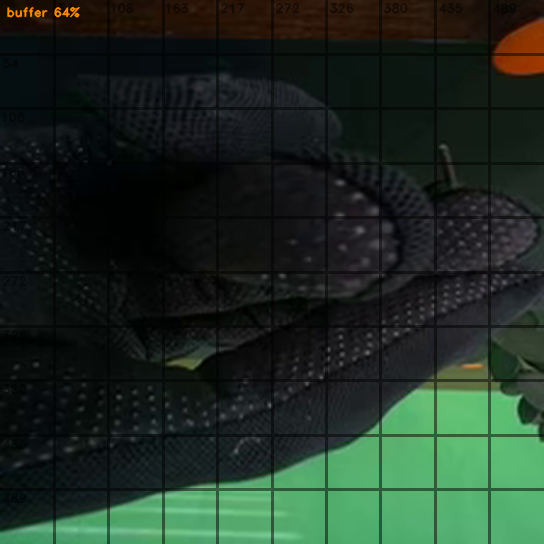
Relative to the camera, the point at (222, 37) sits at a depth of 0.081 metres.
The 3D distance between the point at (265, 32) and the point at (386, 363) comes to 0.095 metres.
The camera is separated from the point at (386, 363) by 0.066 metres.
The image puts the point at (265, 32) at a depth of 0.080 metres.
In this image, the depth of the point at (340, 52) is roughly 0.082 metres.
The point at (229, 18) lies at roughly 0.078 metres from the camera.
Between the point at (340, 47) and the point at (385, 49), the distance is 0.007 metres.
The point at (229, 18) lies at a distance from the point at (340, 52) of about 0.020 metres.
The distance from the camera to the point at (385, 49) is 0.082 metres.
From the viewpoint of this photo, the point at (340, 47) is 0.082 metres away.
